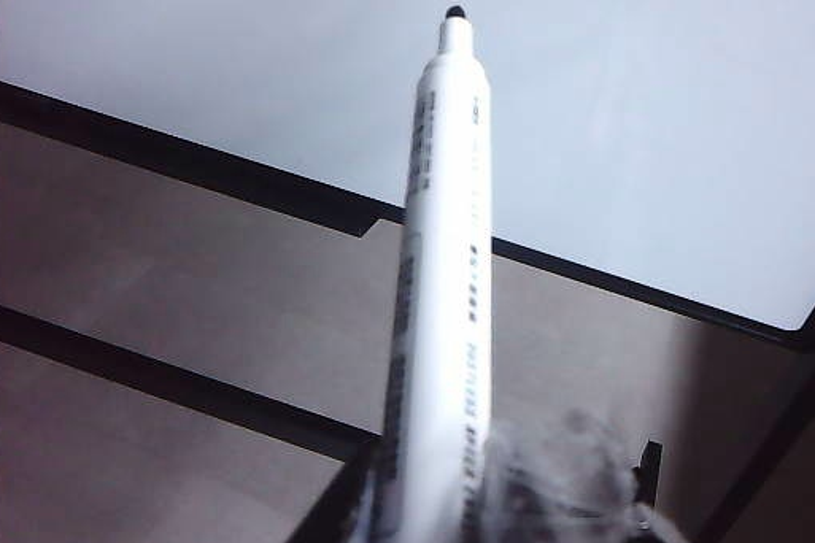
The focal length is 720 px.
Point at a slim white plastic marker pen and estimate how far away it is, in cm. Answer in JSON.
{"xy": [439, 375], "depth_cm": 9.7}
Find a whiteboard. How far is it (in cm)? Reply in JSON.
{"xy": [731, 0], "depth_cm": 37.6}
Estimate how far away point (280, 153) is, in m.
0.541
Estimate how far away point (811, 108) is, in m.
0.399
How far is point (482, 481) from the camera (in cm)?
8.9
